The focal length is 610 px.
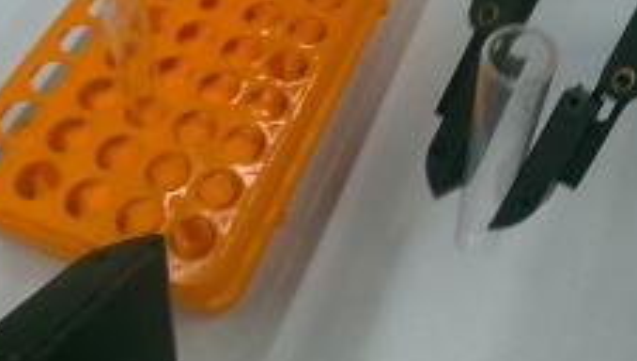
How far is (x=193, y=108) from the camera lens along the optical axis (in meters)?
0.27

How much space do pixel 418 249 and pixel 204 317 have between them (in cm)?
10.2

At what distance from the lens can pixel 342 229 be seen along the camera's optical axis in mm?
290

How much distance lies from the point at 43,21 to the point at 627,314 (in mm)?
338

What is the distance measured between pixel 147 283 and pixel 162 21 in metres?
0.23

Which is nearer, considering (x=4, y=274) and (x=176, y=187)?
(x=176, y=187)

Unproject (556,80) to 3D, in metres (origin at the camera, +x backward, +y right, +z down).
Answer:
(-0.332, 0.132, -0.055)

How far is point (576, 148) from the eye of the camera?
0.14 m

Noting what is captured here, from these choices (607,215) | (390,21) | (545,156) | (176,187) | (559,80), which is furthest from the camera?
(390,21)

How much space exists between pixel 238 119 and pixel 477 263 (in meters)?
0.13

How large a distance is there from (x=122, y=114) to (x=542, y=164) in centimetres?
18.3

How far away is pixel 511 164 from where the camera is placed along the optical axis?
0.14m

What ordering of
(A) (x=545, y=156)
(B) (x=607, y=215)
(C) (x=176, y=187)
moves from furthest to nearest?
(B) (x=607, y=215)
(C) (x=176, y=187)
(A) (x=545, y=156)

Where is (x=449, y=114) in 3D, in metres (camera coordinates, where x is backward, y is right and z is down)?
(-0.158, 0.034, -0.017)

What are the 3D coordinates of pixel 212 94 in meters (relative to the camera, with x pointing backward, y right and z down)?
(-0.274, -0.045, -0.037)

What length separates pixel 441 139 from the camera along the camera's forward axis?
0.16 m

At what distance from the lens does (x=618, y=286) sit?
0.27 metres

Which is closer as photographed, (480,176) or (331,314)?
(480,176)

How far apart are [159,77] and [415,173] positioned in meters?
0.13

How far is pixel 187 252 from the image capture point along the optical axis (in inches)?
9.37

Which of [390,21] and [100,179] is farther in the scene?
[390,21]

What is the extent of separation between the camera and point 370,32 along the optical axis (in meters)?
0.33

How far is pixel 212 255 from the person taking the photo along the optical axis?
23.3cm
